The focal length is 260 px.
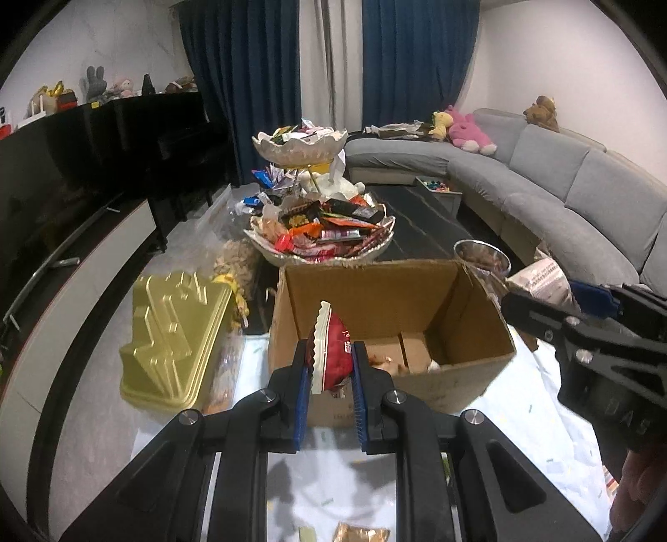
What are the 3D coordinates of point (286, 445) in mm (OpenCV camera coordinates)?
(-13, 47, 63)

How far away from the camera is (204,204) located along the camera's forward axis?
6.556 ft

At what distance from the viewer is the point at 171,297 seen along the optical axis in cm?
25.1

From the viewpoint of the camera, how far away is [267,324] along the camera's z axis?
0.433 m

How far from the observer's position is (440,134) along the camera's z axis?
1881mm

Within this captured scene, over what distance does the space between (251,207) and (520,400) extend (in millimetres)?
725

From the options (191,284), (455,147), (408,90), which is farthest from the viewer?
(408,90)

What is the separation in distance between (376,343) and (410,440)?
0.333 metres

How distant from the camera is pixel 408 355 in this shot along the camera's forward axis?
0.357 metres

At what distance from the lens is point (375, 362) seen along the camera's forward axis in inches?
12.64

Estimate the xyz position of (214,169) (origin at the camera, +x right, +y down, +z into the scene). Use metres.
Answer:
(-1.050, -1.036, 1.992)

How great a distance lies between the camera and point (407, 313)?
353 mm

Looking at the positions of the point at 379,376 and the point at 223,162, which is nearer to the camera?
the point at 379,376

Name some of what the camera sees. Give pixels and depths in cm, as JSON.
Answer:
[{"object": "open cardboard box", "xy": [417, 309], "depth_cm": 34.8}, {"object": "gold tin", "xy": [175, 334], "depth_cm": 24.2}, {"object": "two-tier dish", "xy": [321, 246], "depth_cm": 43.0}]

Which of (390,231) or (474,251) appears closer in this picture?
(474,251)

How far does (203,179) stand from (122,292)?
3.858 feet

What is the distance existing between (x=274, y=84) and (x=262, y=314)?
7.568 ft

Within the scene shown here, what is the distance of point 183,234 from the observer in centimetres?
161.7
